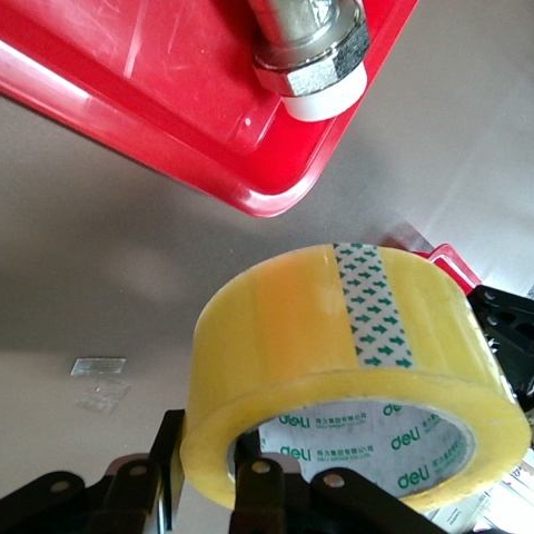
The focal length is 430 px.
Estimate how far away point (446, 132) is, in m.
0.372
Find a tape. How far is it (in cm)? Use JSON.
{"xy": [347, 350], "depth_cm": 11.1}
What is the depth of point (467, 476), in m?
0.145
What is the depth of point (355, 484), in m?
0.107
